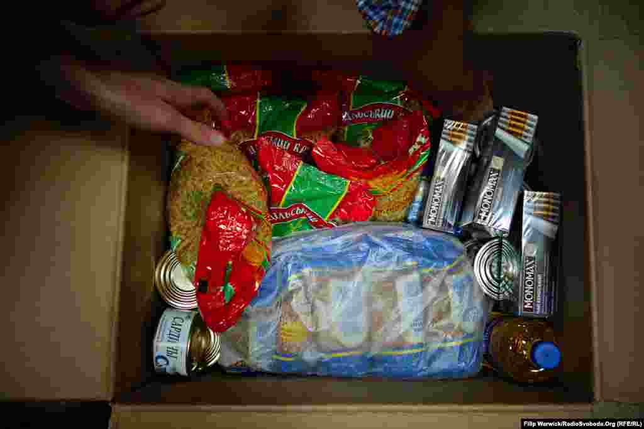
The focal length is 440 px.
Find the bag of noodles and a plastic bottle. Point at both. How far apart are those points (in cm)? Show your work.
Bag of noodles: pixel (219, 228), depth ≈ 48.5 cm
Plastic bottle: pixel (522, 348), depth ≈ 49.9 cm
Offset in the image plane ≈ 36.5 cm
Depth offset = 49.9 − 48.5 = 1.4 cm
Distance = √(offset in the image plane² + depth offset²) = √(36.5² + 1.4²) = 36.5 cm
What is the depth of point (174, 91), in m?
0.485
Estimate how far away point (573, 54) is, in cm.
46.4
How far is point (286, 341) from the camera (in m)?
0.525
